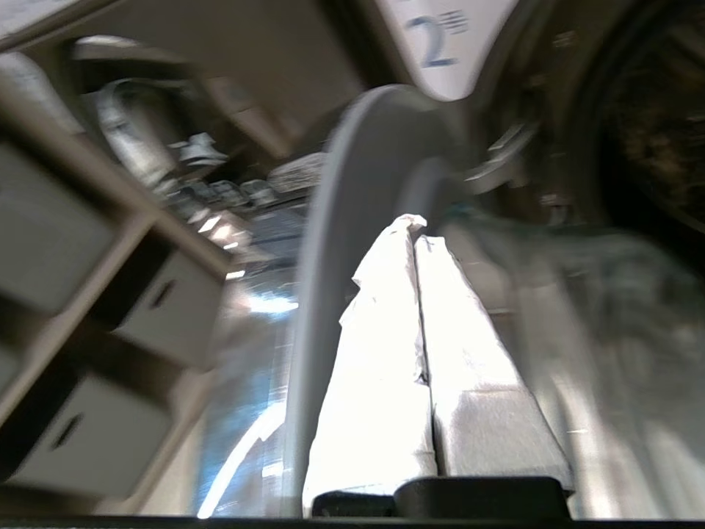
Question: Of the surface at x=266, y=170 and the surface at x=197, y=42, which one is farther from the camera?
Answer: the surface at x=266, y=170

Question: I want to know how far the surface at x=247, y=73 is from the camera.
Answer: roughly 50.2 centimetres

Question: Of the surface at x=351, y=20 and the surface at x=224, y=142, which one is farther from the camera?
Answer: the surface at x=224, y=142

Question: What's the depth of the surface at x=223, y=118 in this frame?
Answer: roughly 59.7 centimetres

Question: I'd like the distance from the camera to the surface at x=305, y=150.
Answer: roughly 57.4 centimetres

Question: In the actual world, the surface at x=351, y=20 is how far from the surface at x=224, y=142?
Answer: roughly 28.8 centimetres

